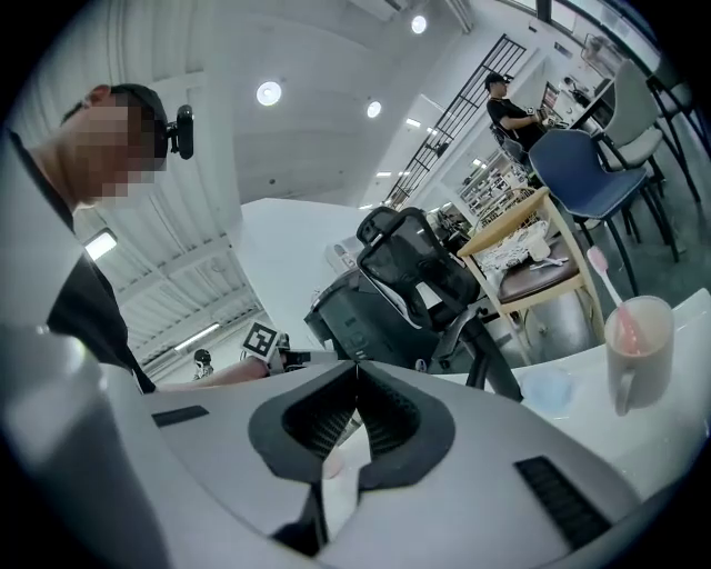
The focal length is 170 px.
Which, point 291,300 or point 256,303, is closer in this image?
point 291,300

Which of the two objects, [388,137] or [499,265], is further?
[388,137]

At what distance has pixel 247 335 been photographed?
0.275 m

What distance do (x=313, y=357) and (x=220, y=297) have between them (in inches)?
152.34

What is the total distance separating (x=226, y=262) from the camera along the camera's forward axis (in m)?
2.368

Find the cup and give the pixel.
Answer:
(636, 347)

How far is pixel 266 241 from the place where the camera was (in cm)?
260.2

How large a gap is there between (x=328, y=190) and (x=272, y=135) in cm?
328.8

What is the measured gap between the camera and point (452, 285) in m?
0.909

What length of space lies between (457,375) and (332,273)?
265.8 centimetres

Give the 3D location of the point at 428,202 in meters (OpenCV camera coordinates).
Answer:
(2.508, -2.694, 5.383)

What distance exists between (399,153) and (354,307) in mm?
6642

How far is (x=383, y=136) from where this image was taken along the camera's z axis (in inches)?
200.20

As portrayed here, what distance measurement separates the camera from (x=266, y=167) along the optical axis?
405.9 cm

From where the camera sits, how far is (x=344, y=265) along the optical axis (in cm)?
275.0

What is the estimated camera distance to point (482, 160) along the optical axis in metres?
3.609

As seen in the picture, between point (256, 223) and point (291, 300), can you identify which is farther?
point (256, 223)

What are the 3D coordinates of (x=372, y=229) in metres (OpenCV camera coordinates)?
(0.086, -0.276, 0.912)
